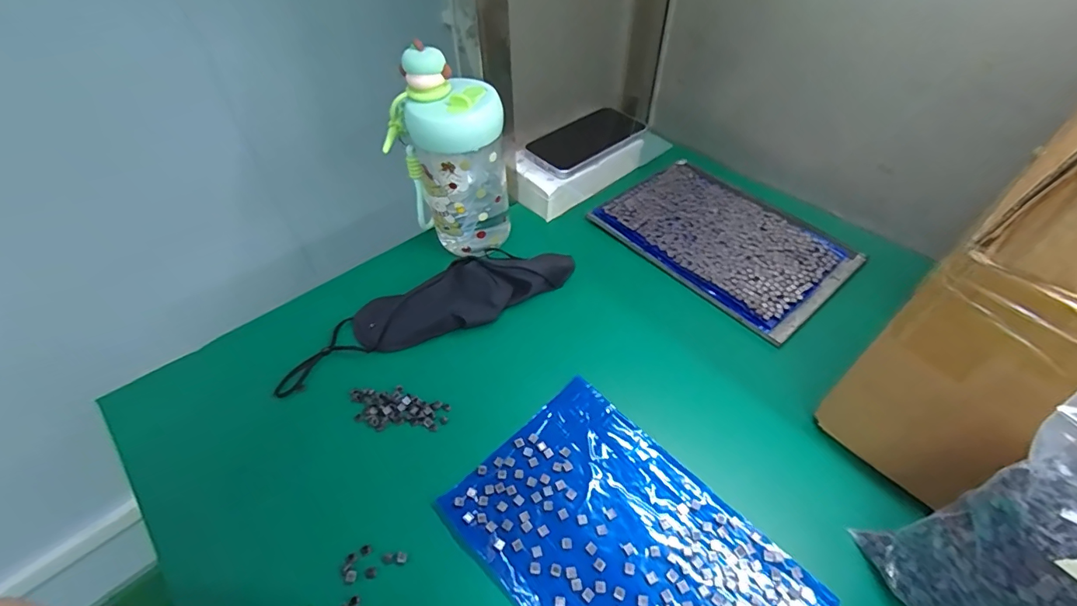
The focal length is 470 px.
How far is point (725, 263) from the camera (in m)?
0.52
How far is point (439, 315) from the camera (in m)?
0.43
